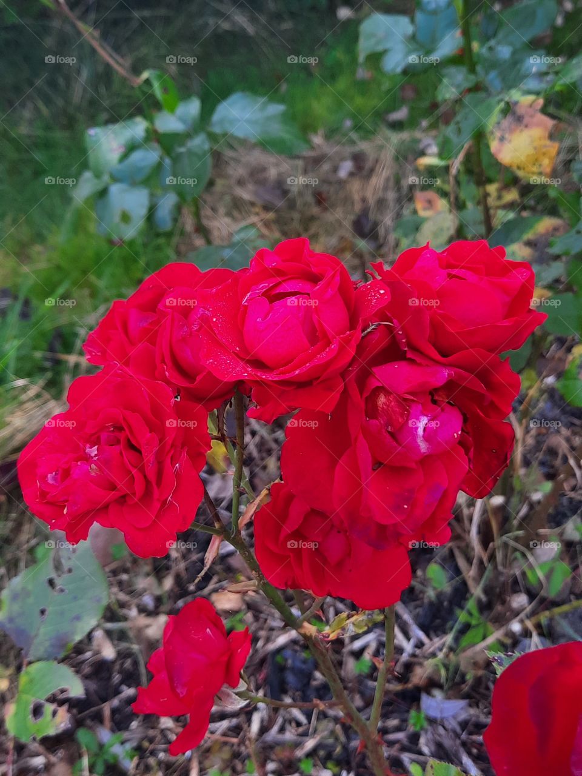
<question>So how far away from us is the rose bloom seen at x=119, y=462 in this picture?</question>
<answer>The rose bloom seen at x=119, y=462 lies at roughly 27.8 cm from the camera.</answer>
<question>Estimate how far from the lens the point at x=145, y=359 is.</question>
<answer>Along the camera's viewing axis, the point at x=145, y=359 is 29.7 cm out.</answer>
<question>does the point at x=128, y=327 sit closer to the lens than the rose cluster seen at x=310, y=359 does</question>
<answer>no</answer>
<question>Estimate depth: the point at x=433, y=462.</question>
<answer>The point at x=433, y=462 appears at a camera distance of 26.5 cm.</answer>
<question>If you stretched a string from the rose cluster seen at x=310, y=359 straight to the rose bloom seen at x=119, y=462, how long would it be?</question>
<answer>A straight line from the rose cluster seen at x=310, y=359 to the rose bloom seen at x=119, y=462 would be 7.3 cm long.</answer>
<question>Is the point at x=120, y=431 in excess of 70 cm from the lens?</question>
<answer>no</answer>
